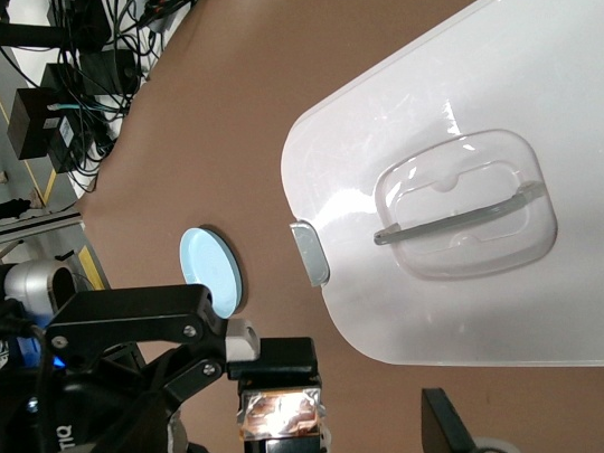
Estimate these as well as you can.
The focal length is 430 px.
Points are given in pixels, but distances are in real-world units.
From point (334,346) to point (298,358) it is 41.6 centimeters.
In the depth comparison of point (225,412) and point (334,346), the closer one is point (334,346).
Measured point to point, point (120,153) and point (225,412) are 63.7 centimeters apart.
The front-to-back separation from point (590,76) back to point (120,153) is 77.8 centimeters.
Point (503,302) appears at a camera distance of 29.5 centimeters.
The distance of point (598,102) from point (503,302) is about 14.0 centimeters.
